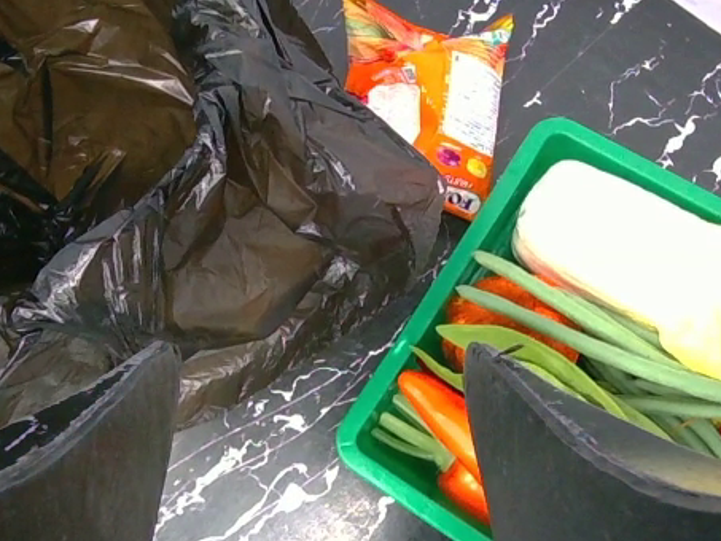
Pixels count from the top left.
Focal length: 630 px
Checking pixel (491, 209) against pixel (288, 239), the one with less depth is pixel (288, 239).
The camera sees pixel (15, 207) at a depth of fifteen inches.
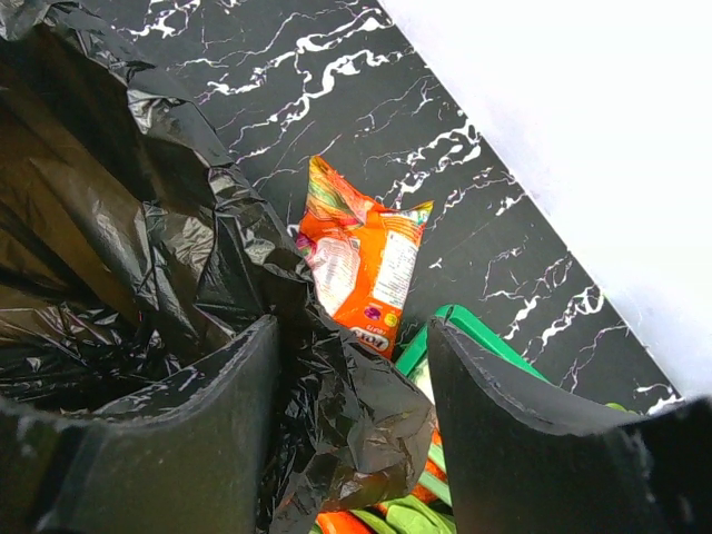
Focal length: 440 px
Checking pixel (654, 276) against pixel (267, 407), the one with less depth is pixel (267, 407).
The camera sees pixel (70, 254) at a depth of ten inches.
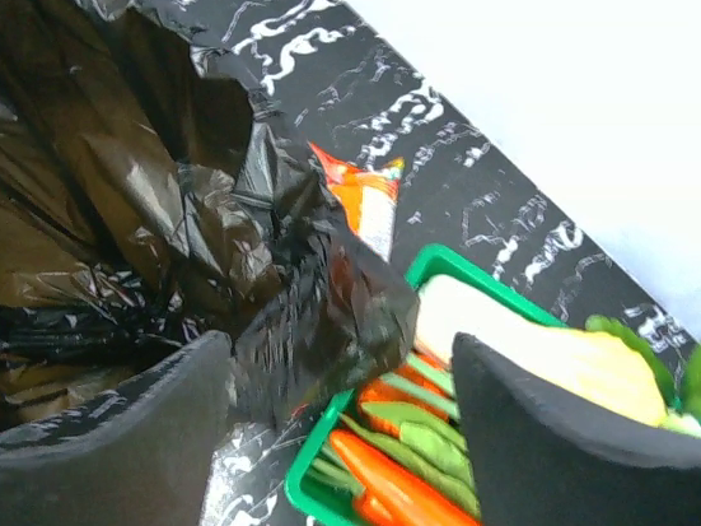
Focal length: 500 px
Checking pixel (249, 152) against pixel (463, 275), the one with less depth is pixel (249, 152).
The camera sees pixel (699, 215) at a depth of seventeen inches.
